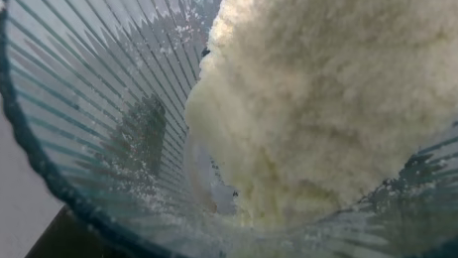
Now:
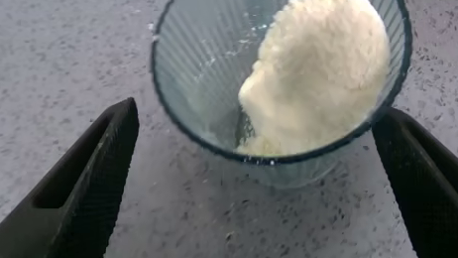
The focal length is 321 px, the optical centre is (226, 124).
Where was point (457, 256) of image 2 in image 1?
on the gripper
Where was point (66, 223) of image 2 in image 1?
on the gripper
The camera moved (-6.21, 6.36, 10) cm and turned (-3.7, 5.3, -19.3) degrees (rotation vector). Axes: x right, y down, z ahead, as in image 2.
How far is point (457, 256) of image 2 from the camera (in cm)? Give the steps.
Match in image 1: it moves with the camera, so can't triangulate
Estimated depth ≈ 7.7 cm
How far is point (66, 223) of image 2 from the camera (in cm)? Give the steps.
Match in image 1: it moves with the camera, so can't triangulate
Estimated depth ≈ 7.2 cm
